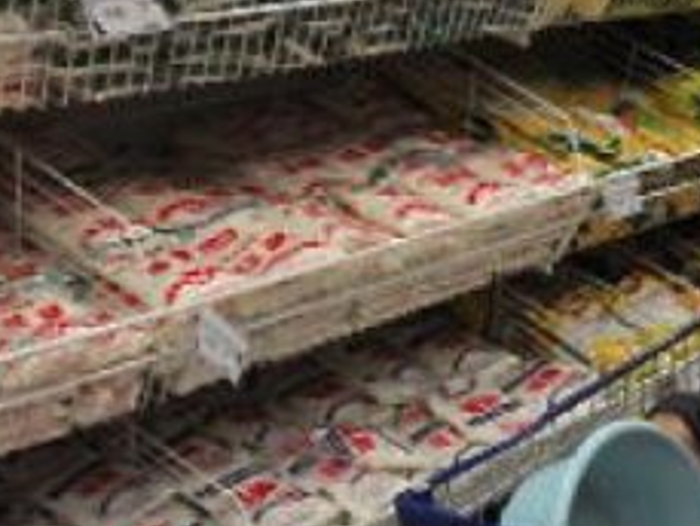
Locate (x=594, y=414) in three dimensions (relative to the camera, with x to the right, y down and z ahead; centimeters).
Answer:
(28, 17, 187)

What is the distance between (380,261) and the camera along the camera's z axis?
218 centimetres

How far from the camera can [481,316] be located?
2894 mm

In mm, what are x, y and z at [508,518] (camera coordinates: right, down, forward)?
(149, 239, 1527)

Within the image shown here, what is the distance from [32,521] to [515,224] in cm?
80

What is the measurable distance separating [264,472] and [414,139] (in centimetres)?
62

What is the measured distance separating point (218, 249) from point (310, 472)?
0.38 metres

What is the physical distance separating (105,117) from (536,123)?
2.26 ft

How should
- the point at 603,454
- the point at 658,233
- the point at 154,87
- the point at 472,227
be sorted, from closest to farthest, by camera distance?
the point at 603,454 → the point at 154,87 → the point at 472,227 → the point at 658,233

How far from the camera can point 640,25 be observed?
3.32 m

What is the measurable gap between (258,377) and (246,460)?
0.91ft

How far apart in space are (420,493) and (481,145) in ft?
3.78

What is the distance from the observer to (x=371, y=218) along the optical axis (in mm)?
2327

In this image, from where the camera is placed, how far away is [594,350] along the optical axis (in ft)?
9.18

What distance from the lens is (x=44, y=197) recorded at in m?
2.18

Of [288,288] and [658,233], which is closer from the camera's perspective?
[288,288]

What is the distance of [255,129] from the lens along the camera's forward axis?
8.55ft

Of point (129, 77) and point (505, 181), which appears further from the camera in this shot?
point (505, 181)

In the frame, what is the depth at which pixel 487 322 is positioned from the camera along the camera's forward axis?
289cm

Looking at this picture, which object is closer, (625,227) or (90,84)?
(90,84)

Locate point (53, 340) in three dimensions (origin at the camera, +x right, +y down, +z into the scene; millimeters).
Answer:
(-320, 85, 1820)

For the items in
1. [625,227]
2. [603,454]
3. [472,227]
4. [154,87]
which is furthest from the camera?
[625,227]

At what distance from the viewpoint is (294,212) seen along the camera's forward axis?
7.47 feet
